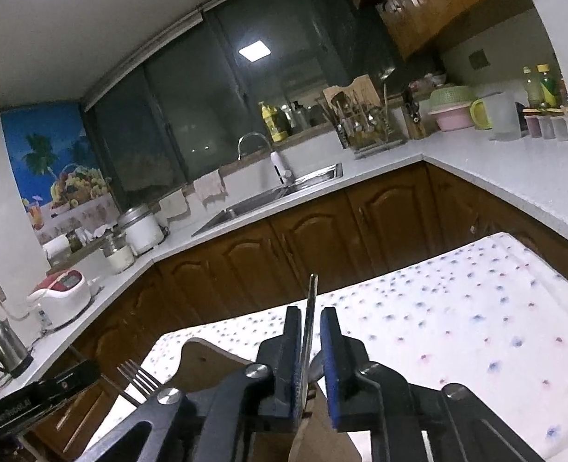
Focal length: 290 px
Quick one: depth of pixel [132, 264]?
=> 1.54 metres
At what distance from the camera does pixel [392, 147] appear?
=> 1.40 metres
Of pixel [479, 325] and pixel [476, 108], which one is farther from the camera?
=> Pixel [476, 108]
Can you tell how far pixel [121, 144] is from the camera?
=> 2.04 metres
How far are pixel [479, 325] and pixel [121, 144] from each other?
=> 2.53 metres
